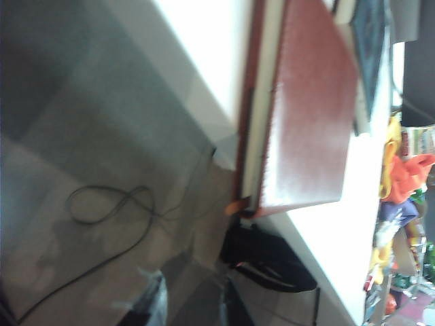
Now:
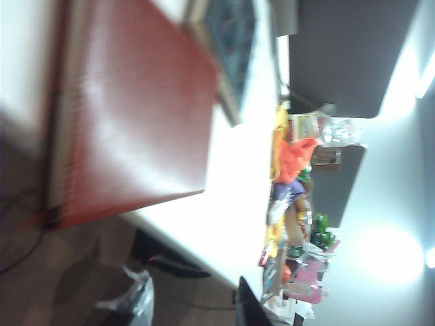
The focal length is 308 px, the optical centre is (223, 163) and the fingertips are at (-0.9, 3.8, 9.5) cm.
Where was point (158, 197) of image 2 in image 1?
[312, 200]
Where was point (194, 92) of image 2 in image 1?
[342, 95]
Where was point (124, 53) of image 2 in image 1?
[305, 52]
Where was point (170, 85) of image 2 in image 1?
[328, 86]
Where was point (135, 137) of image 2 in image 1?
[304, 136]
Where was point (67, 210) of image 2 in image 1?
[260, 201]
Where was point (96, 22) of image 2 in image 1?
[288, 25]
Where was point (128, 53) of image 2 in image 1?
[307, 52]
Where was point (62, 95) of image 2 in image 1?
[256, 90]
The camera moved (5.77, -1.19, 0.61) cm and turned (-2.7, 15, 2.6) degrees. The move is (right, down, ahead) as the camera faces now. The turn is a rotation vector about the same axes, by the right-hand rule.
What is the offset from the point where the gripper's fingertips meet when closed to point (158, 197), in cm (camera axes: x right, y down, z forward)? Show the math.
In image 1: (312, 200)
Lens distortion: small
With the camera's turn undone = (312, 200) rotated by (2.7, -15, -2.6) degrees = (230, 182)
Parallax in x = 230 - 158 = 72 px
Pixels from centre = 230 - 223 = 7 px
Depth = (focal length * move right - pixels from centre * move ahead) / parallax = (308 * 5.77 - 7 * 0.61) / 72 = (1777.16 - 4.27) / 72 = 1772.89 / 72 = 24.6 cm
Right of the camera = (x - centre x) * depth / focal length = (158 - 223) * 24.6 / 308 = -5.2 cm
Down from the camera = (y - centre y) * depth / focal length = (197 - 163) * 24.6 / 308 = 2.7 cm
Offset = (right, down, depth) - fingertips = (-5.2, 2.7, 24.6) - (-0.9, 3.8, 9.5) = (-4.3, -1.1, 15.1) cm
Would closing now pinch that exact spot? no
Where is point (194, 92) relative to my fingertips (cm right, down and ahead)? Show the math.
In image 1: (342, 95)
Lens distortion: small
With the camera's turn undone = (342, 95) rotated by (2.7, -15, -2.6) degrees = (254, 81)
Parallax in x = 254 - 194 = 60 px
Pixels from centre = 254 - 223 = 31 px
Depth = (focal length * move right - pixels from centre * move ahead) / parallax = (308 * 5.77 - 31 * 0.61) / 60 = (1777.16 - 18.91) / 60 = 1758.25 / 60 = 29.3 cm
Right of the camera = (x - centre x) * depth / focal length = (194 - 223) * 29.3 / 308 = -2.8 cm
Down from the camera = (y - centre y) * depth / focal length = (92 - 163) * 29.3 / 308 = -6.8 cm
Offset = (right, down, depth) - fingertips = (-2.8, -6.8, 29.3) - (-0.9, 3.8, 9.5) = (-1.9, -10.6, 19.8) cm
Would closing now pinch that exact spot? no
